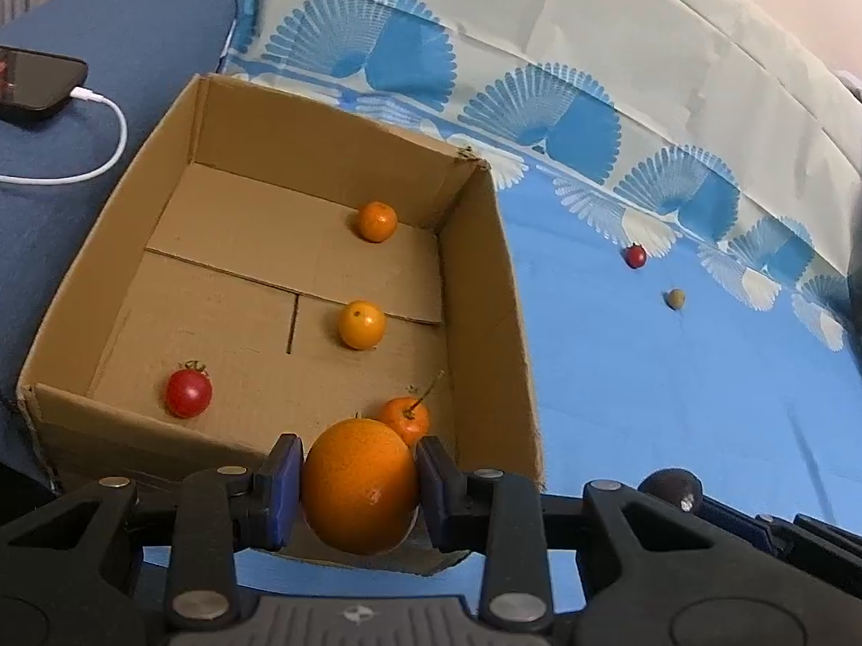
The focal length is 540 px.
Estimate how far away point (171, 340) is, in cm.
37.5
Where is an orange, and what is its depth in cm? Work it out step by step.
Location: (359, 479)
Edges: (359, 418), (359, 555)
Span in pixels = 555 - 418 = 137 px
True span ≈ 3.5 cm
Distance from the camera = focal length × true span / span in pixels = 540 × 3.5 / 137 = 13.8 cm
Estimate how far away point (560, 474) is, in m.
0.437
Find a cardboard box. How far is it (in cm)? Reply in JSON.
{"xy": [226, 254], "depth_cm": 44.2}
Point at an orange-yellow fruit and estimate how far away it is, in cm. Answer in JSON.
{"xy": [375, 217], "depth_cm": 49.4}
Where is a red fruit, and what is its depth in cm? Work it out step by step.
Location: (189, 388)
Edges: (174, 372), (203, 412)
Span in pixels = √((203 - 174)² + (412 - 372)²) = 49 px
True span ≈ 3.1 cm
Distance from the camera = focal length × true span / span in pixels = 540 × 3.1 / 49 = 34.2 cm
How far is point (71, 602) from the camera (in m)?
0.055
